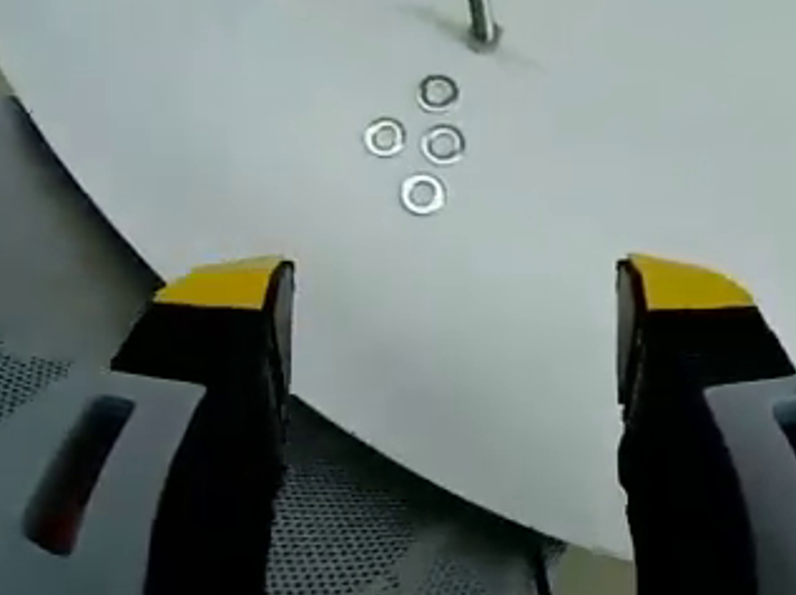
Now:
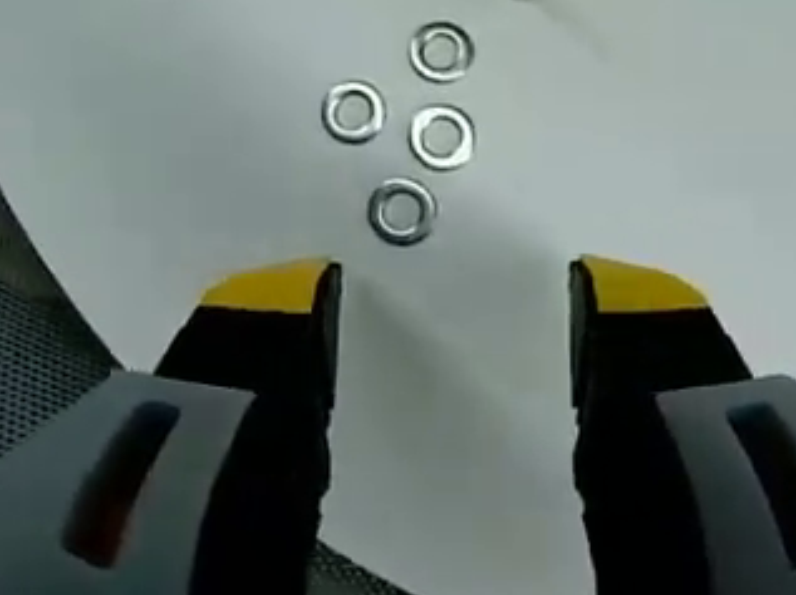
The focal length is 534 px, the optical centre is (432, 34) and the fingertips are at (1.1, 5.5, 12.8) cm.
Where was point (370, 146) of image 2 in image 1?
[396, 158]
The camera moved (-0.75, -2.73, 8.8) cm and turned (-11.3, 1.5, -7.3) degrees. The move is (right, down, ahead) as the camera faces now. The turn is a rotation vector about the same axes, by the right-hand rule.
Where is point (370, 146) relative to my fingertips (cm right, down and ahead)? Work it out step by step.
In image 1: (396, 158)
Lens distortion: small
Without the rotation = (396, 158) rotated by (11.3, -1.5, 7.3) degrees = (374, 45)
Parallax in y = 45 - 146 = -101 px
Pixels from centre = 45 - 34 = 11 px
Depth = (focal length * move down - pixels from centre * move ahead) / parallax = (534 * (-2.73) - 11 * 8.8) / (-101) = (-1457.82 - 96.8) / (-101) = -1554.62 / (-101) = 15.4 cm
Right of the camera = (x - centre x) * depth / focal length = (370 - 432) * 15.4 / 534 = -1.8 cm
Down from the camera = (y - centre y) * depth / focal length = (146 - 34) * 15.4 / 534 = 3.2 cm
From the fingertips = (right, down, depth) - fingertips = (-1.8, 3.2, 15.4) - (1.1, 5.5, 12.8) = (-2.9, -2.3, 2.6) cm
Is that point where the fingertips would close? no
